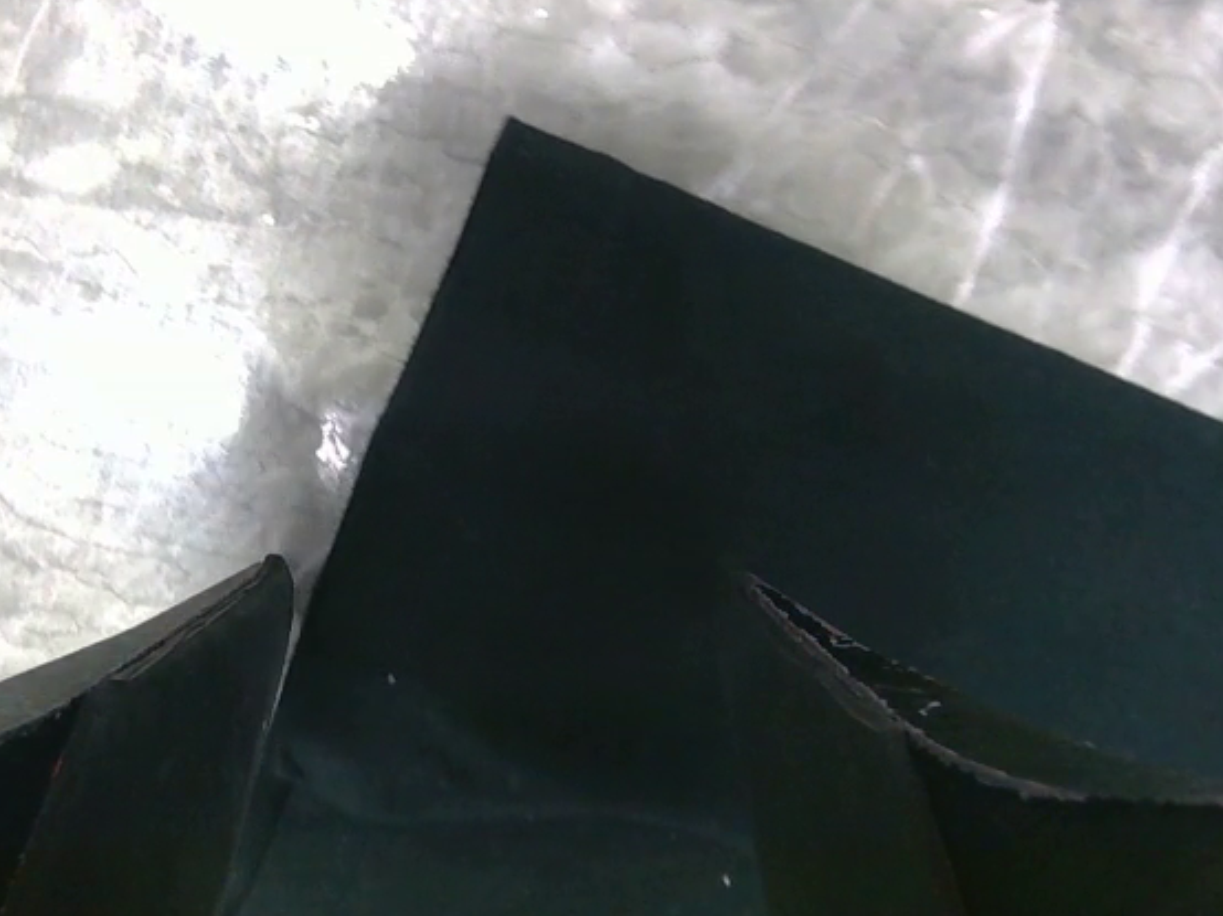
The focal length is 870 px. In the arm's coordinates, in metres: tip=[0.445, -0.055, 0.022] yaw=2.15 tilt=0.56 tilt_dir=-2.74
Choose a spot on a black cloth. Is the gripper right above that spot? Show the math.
Black cloth: pixel (654, 400)
Spot straight below the gripper: (499, 572)
Offset right in the picture ≈ 0.027 m
Offset up in the picture ≈ 0.032 m
Picture right, in the arm's axes = (cos(yaw), sin(yaw)) = (cos(2.15), sin(2.15)) = (-0.547, 0.837)
Picture up, in the arm's axes = (-sin(yaw), cos(yaw)) = (-0.837, -0.547)
Move = offset right × picture right + offset up × picture up = 0.027 × (-0.547, 0.837) + 0.032 × (-0.837, -0.547) = (-0.042, 0.005) m
Target = tip + move = (0.445, -0.055) + (-0.042, 0.005) = (0.403, -0.050) m
Length of the move = √((-0.042)² + 0.005²) = 0.042 m
Lined up (within 0.02 m)? 0.042 ≥ 0.02, so no
